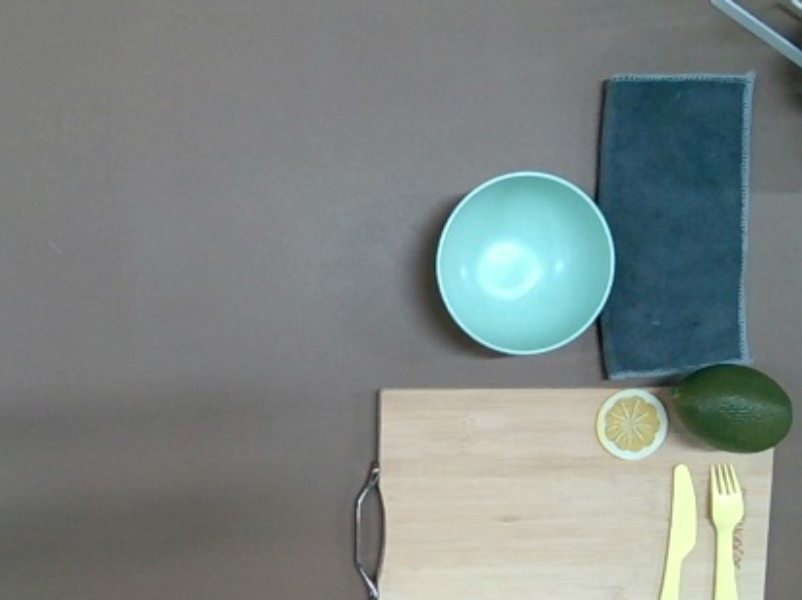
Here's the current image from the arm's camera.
Is the 0.06m finger gap wide enough to fit the green bowl seen at (x=524, y=252)? Answer in JSON. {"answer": false}
Answer down or up: on screen, which way is the green bowl seen at (x=524, y=252) from the cutting board seen at (x=524, y=535)? Answer in JSON. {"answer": "up"}
which way would the cutting board seen at (x=524, y=535) have to go, left or right, to be in the middle of the frame horizontally? Answer in JSON. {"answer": "left"}
